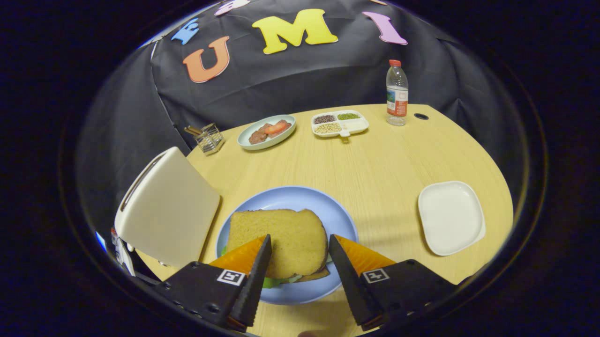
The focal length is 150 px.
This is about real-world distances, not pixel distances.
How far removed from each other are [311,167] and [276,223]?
0.568 feet

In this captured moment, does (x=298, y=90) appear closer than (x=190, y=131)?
No

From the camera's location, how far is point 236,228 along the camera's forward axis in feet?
0.513

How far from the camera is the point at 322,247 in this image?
136mm

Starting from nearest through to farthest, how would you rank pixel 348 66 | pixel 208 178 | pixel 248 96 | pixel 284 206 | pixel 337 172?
pixel 284 206
pixel 337 172
pixel 208 178
pixel 348 66
pixel 248 96

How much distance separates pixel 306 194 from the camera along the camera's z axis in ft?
0.754

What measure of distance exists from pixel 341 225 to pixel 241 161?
1.056ft

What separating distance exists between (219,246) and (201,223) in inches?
2.74

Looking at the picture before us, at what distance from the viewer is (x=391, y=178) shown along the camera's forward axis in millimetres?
237

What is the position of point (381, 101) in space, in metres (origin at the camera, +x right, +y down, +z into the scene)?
(0.400, -0.413, 0.622)

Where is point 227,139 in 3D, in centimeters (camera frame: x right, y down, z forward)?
(-32.4, -15.3, 56.3)

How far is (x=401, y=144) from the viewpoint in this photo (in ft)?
0.997

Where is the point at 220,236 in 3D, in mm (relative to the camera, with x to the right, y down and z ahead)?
(-124, 110, 178)

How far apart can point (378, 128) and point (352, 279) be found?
425mm

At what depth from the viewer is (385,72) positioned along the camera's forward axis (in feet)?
1.616

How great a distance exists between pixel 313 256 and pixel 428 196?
208mm

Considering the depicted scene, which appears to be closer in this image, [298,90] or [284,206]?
[284,206]

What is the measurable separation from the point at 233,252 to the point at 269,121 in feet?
1.727

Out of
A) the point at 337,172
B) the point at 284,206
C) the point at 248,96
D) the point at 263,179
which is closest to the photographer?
the point at 284,206

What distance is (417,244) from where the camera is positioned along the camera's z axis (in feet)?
0.442

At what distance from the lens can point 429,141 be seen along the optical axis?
29.0 cm

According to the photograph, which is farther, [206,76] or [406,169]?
[206,76]

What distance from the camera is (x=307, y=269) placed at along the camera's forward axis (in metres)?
0.119
